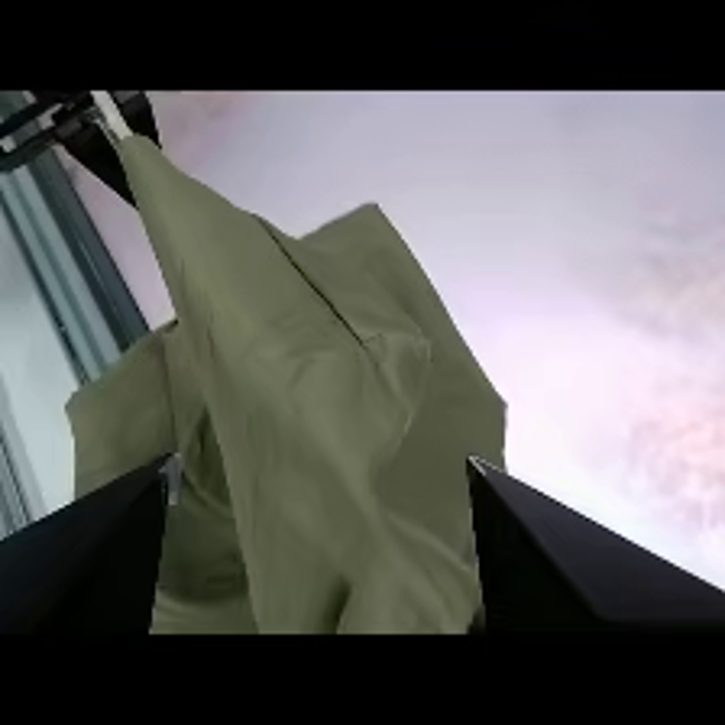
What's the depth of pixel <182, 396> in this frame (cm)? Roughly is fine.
Roughly 58 centimeters from the viewpoint.
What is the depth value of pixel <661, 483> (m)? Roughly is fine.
It's roughly 0.45 meters from the lens.
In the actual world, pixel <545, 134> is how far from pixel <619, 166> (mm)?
Looks like 65 millimeters.
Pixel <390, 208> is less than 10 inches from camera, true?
Nope.
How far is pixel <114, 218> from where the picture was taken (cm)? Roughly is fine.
70 centimeters.
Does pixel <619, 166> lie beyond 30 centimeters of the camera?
Yep.
